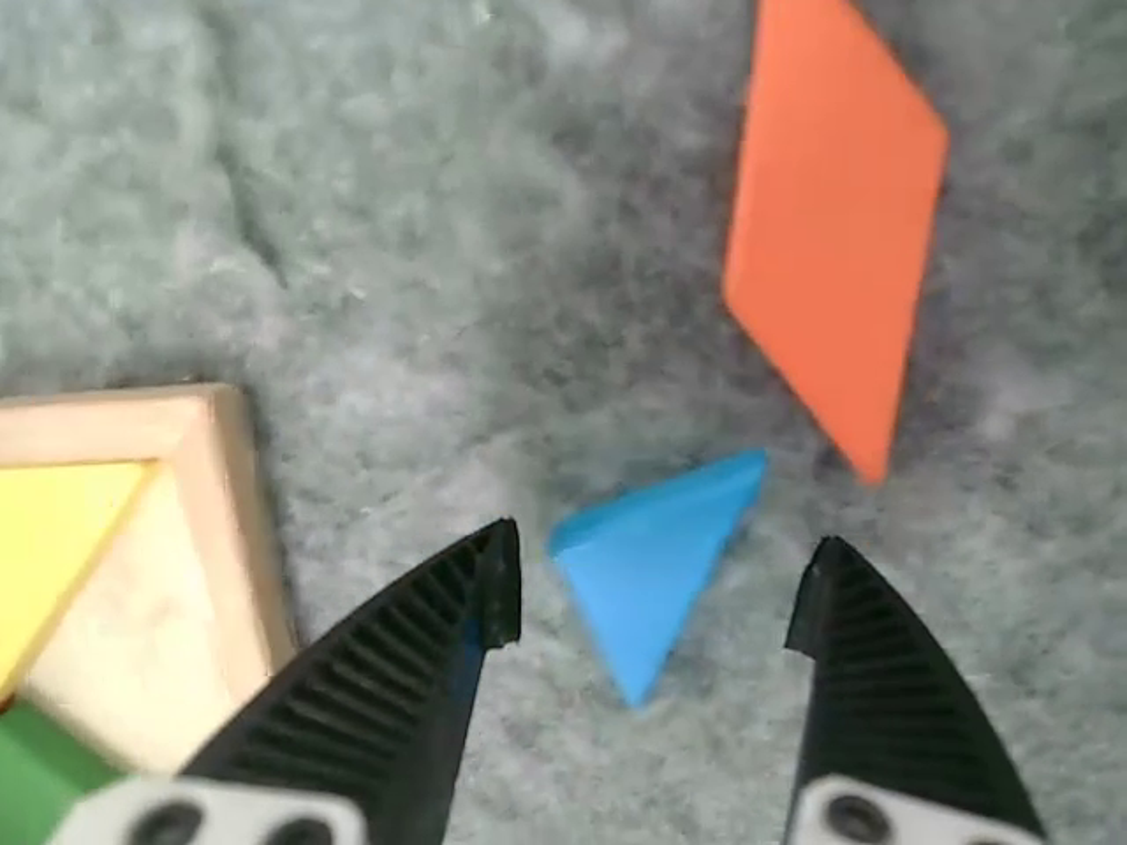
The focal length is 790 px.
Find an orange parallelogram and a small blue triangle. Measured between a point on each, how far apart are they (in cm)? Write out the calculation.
Orange parallelogram: pixel (830, 222), depth ≈ 10.6 cm
Small blue triangle: pixel (657, 569), depth ≈ 12.4 cm
Gap across the image ≈ 5.4 cm
Depth gap = 12.4 − 10.6 = 1.8 cm
Straight-line distance = √(gap across the image² + depth gap²) = √(5.4² + 1.8²) = 5.7 cm
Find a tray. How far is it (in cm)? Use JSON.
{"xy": [238, 504], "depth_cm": 13.2}
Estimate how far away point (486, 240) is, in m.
0.12
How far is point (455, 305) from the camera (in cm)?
12.5
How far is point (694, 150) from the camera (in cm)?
11.3
